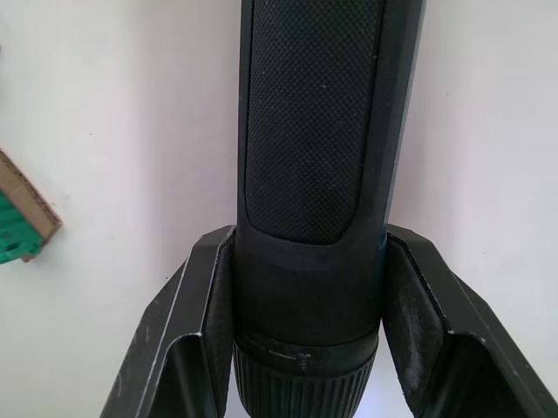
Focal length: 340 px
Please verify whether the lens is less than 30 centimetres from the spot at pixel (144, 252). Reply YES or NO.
YES
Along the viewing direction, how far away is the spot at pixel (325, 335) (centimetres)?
7.4 centimetres
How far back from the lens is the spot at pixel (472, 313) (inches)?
2.4 inches
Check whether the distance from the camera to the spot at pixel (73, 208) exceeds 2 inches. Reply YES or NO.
YES
